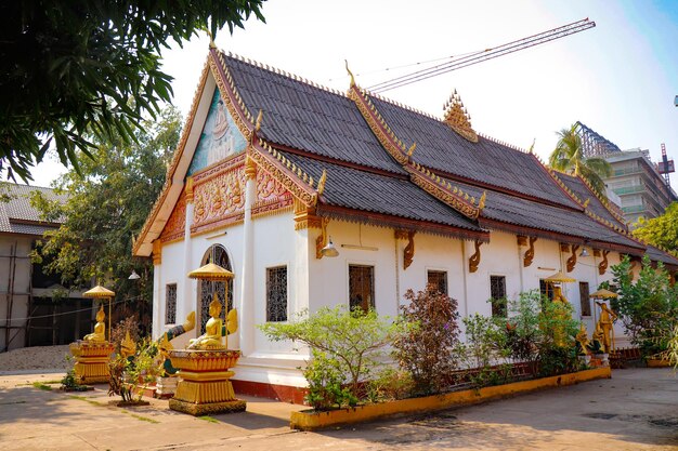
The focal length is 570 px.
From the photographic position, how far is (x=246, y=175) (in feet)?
39.2

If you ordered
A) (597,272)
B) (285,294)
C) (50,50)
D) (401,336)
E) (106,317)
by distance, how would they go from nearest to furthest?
(50,50) < (401,336) < (285,294) < (597,272) < (106,317)

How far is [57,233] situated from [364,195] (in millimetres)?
15715

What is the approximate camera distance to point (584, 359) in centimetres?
1363

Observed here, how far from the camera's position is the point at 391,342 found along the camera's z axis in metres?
9.79

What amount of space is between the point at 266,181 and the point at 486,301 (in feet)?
18.5

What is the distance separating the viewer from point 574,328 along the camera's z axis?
39.8 feet

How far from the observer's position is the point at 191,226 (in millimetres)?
14094

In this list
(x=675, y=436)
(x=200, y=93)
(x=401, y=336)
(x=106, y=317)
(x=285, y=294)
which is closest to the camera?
(x=675, y=436)

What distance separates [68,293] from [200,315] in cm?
1460

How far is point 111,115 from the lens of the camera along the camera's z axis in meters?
4.71

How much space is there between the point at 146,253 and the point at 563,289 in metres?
12.2

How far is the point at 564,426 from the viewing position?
7820mm

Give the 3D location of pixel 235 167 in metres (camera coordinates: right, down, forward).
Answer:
(-2.30, -1.30, 12.59)

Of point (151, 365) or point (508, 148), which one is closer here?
point (151, 365)

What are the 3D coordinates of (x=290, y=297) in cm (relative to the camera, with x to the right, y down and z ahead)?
(-89, 134, 1044)

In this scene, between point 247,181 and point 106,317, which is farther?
point 106,317

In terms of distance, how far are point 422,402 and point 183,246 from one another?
7907 millimetres

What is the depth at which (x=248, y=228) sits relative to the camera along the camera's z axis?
38.2 ft

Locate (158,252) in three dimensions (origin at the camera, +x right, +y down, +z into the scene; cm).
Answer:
(-493, 74, 1548)

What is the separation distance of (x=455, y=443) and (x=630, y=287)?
1255 cm

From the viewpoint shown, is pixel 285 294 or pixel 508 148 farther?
pixel 508 148

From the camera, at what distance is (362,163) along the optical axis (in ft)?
42.7
